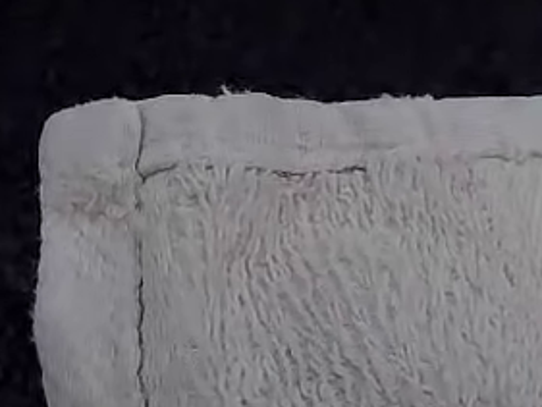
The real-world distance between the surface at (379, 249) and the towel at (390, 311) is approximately 0.9 cm.
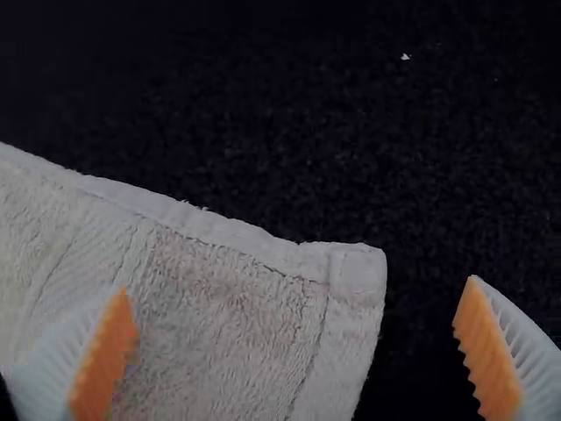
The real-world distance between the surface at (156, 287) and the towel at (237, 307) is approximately 2.3 cm.
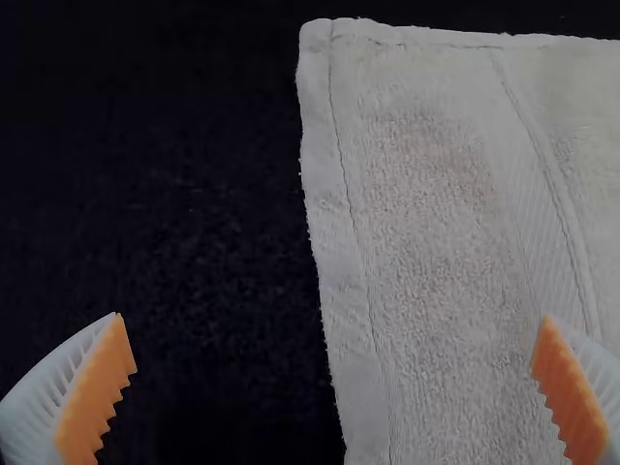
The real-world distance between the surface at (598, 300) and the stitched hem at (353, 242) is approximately 8.7 cm.
